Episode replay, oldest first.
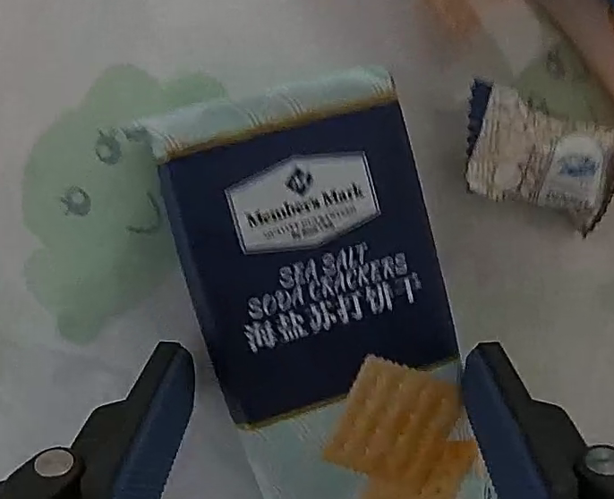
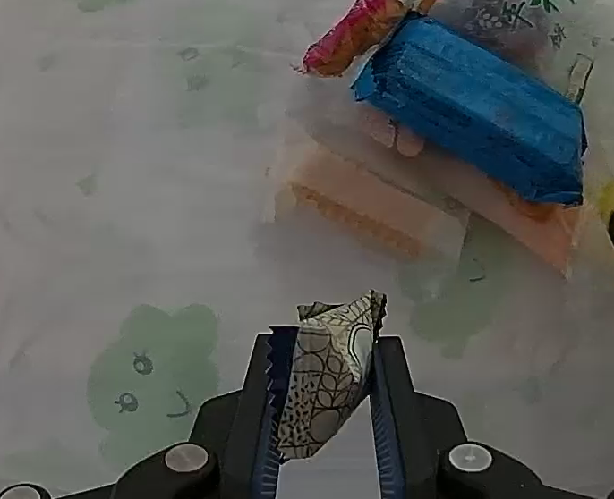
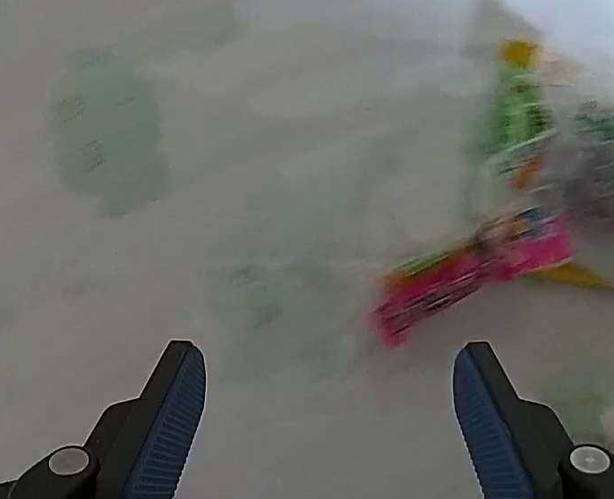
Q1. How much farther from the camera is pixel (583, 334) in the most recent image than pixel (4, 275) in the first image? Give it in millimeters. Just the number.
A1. 64

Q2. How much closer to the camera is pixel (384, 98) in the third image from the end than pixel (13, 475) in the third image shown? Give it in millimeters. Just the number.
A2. 54

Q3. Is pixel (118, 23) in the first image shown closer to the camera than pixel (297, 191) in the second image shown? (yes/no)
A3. yes

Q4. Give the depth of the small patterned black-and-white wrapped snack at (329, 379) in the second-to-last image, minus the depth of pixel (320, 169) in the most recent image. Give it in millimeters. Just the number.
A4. -79

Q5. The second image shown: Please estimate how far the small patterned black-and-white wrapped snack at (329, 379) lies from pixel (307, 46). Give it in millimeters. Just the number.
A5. 152

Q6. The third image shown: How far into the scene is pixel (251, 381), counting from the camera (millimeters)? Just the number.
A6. 177

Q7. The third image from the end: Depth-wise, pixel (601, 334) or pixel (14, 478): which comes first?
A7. pixel (14, 478)

